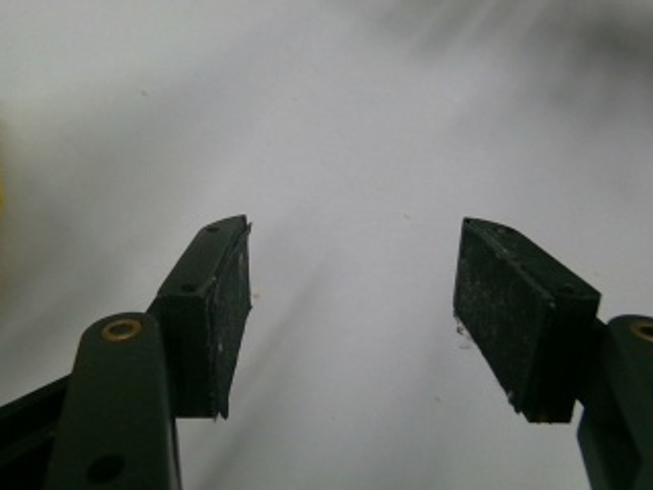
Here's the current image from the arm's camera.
Say which is more distant from the camera: the spot at pixel (425,207) or the spot at pixel (31,407). Use a full sentence. Answer: Given the spot at pixel (425,207) and the spot at pixel (31,407), the farther one from the lens is the spot at pixel (425,207).
Tell me the distance between the camera and the spot at pixel (219,329). A rough figure will do. Use a full sentence. Answer: The camera depth at the spot at pixel (219,329) is 8 cm.
how far is the spot at pixel (294,117) from the spot at pixel (219,329) in real life
A rough figure will do. Use a full sentence. Answer: Going straight from the spot at pixel (219,329) to the spot at pixel (294,117) covers 14 cm.
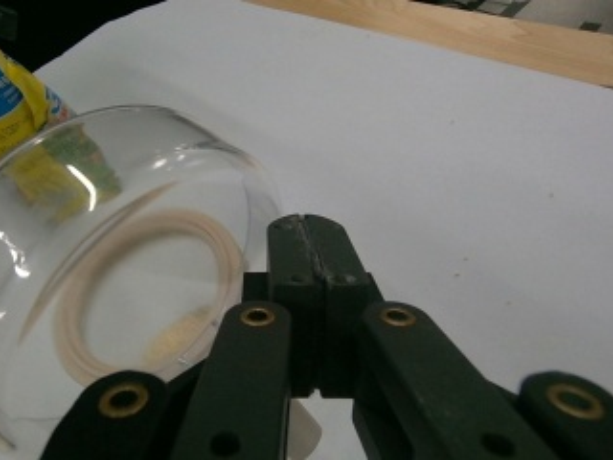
Say which is more distant from the camera: the spot at pixel (537,238) or the spot at pixel (284,148). Use a full sentence. Answer: Given the spot at pixel (537,238) and the spot at pixel (284,148), the farther one from the lens is the spot at pixel (284,148).
Tell me the distance between the camera and the spot at pixel (470,301). A rough figure will do. Use a full sentence. Answer: The camera depth at the spot at pixel (470,301) is 23 cm.
how far is the spot at pixel (439,426) from the spot at pixel (140,68) in real life
A rough figure will do. Use a full sentence. Answer: Going straight from the spot at pixel (140,68) to the spot at pixel (439,426) covers 49 cm.
